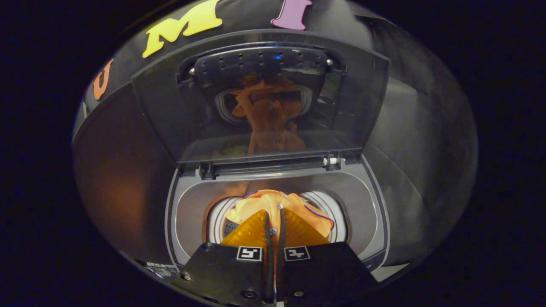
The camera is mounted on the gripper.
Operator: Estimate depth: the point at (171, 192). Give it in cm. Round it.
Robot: 21 centimeters or so.
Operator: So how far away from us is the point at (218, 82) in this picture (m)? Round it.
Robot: Estimated at 0.13 meters.
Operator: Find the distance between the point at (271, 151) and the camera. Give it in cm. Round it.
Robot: Roughly 24 centimeters from the viewpoint.
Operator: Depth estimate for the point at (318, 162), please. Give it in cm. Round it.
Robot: Somewhere near 25 centimeters.
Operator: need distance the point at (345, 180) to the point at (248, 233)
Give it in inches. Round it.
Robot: Just about 8 inches.
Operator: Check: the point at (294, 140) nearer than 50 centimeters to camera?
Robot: yes
